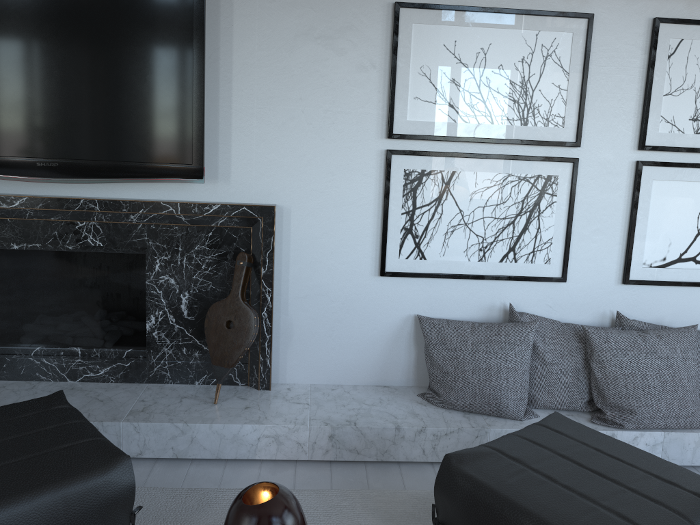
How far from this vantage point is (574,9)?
2400 millimetres

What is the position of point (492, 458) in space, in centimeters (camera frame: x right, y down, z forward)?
(38, 58, 160)

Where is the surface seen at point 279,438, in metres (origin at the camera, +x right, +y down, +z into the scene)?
(-0.26, 0.73, 2.21)

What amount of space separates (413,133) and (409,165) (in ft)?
0.41

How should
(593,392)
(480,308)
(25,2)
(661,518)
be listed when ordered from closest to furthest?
(661,518) → (25,2) → (593,392) → (480,308)

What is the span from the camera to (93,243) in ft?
7.91

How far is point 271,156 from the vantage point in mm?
2428

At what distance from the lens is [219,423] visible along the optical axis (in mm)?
2196

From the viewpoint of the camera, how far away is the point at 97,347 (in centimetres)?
253

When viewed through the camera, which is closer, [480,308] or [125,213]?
[125,213]

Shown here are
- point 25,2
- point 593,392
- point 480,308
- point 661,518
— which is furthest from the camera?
point 480,308

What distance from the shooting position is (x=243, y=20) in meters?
2.34

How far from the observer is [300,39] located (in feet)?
7.75

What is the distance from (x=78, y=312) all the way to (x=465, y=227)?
1634 millimetres

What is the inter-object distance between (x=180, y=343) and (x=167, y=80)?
105cm

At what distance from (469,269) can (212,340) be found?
3.55ft

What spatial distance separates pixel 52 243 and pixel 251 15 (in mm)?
1190

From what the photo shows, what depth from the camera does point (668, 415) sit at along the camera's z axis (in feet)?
7.49

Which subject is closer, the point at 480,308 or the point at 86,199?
the point at 86,199

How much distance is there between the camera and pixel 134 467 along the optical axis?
85.0 inches

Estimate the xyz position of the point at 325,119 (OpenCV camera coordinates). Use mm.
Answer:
(-97, -472, 2417)

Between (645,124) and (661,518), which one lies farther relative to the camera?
(645,124)

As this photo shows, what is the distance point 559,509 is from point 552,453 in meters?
0.25
